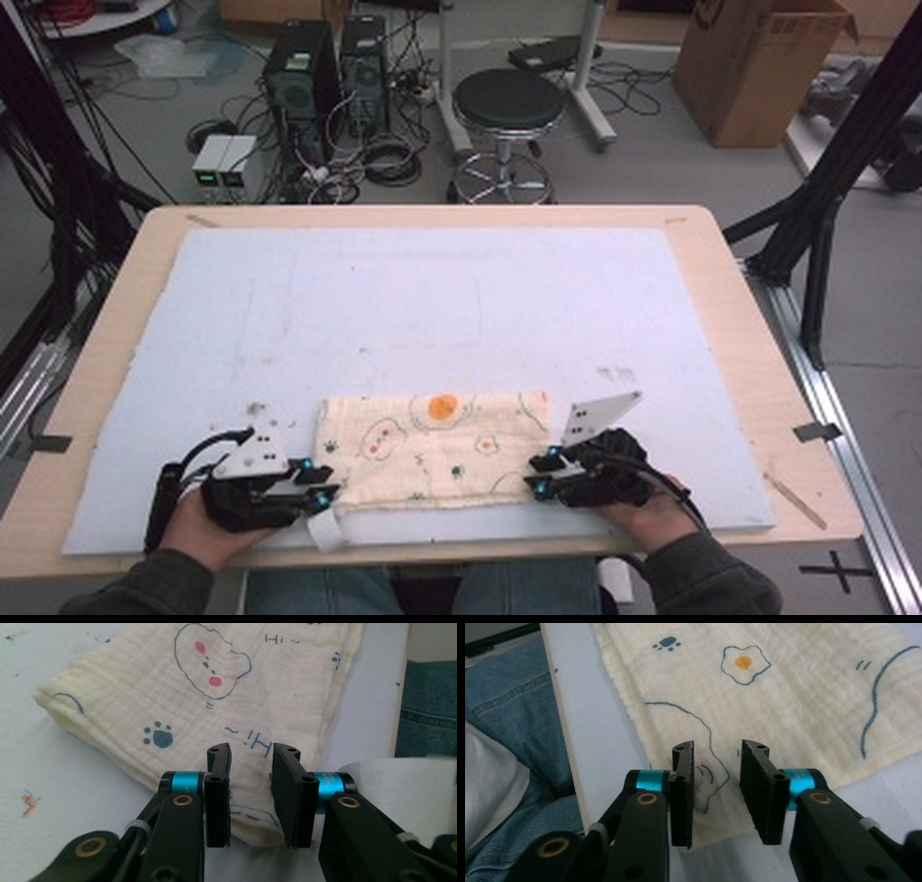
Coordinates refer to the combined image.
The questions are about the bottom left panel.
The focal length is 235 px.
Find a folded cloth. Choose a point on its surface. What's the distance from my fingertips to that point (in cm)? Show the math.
Where the fingertips would meet: at (248, 767), depth ≈ 11.4 cm
Folded cloth: at (215, 704), depth ≈ 14.1 cm
Ahead = object depth - fingertip depth = 14.1 - 11.4 = 2.7 cm
Right of the fingertips ≈ -1.7 cm
Down from the fingertips ≈ -3.6 cm
Distance = √(ahead² + right² + down²) = √(2.7² + (-1.7)² + (-3.6)²) = 4.8 cm
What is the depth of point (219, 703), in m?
0.142
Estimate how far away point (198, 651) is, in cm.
15.4
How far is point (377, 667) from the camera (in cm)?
16.8
